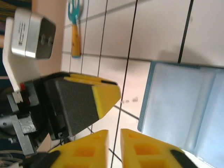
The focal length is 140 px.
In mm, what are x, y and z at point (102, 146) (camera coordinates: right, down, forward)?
(-5, 30, 67)

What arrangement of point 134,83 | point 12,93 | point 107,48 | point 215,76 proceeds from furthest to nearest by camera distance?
point 107,48 → point 134,83 → point 215,76 → point 12,93

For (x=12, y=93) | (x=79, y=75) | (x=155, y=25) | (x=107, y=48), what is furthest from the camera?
(x=107, y=48)

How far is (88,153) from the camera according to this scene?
70mm

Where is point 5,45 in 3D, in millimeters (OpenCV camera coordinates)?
(-101, -38, 130)

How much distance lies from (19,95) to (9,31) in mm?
61

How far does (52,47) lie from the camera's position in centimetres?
15.5

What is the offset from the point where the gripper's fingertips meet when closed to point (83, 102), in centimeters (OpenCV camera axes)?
(-2.9, -1.9, 3.9)

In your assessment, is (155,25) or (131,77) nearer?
(155,25)

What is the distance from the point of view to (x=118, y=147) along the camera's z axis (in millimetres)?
282

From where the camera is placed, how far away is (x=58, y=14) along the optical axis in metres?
0.597

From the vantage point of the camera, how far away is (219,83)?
5.51 inches

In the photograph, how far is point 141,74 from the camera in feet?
0.772

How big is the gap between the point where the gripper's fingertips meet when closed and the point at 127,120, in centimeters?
17.4

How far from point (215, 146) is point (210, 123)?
0.023 m

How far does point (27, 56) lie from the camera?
0.133 metres

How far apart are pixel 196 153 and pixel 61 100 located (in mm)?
157

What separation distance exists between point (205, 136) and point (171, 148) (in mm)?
112

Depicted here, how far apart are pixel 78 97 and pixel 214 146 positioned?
0.145 meters

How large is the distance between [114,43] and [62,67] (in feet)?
1.169

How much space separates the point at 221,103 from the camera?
136 mm

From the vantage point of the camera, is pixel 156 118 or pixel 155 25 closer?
pixel 156 118

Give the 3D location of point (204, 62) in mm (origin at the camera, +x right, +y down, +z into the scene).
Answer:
(108, -26, 159)

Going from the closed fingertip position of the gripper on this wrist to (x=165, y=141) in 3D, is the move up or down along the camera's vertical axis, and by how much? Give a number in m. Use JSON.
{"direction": "down", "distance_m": 0.039}

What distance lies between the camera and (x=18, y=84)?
0.433ft

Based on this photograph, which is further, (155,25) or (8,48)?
(155,25)

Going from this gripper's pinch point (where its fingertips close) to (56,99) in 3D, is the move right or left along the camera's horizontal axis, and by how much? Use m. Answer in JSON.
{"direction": "left", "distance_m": 0.057}
